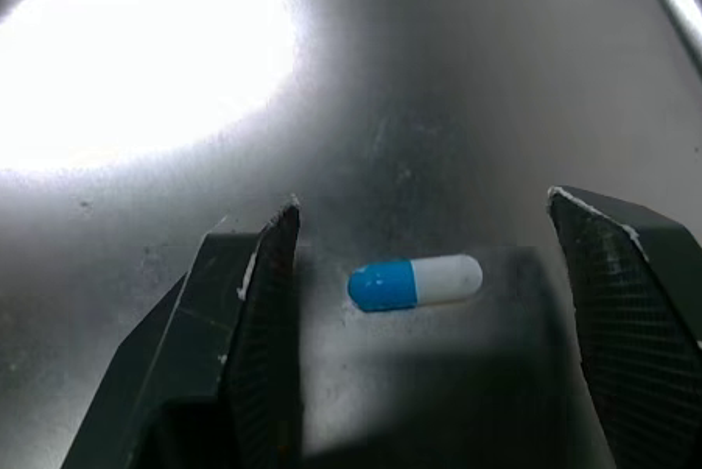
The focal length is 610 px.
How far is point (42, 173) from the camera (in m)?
0.11
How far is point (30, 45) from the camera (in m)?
0.13
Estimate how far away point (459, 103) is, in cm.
12.1
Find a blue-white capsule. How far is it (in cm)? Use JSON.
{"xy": [403, 284], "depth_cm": 10.1}
